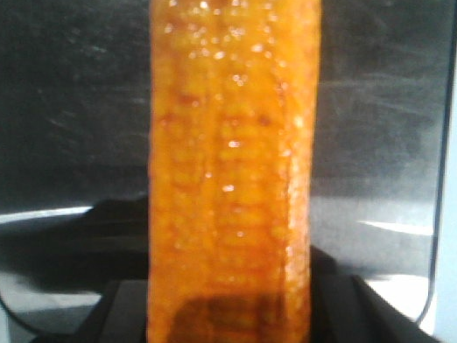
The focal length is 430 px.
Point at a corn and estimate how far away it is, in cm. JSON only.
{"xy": [235, 58], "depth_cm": 8.6}
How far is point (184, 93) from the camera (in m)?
0.087
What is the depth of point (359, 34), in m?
0.117
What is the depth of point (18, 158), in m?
0.131
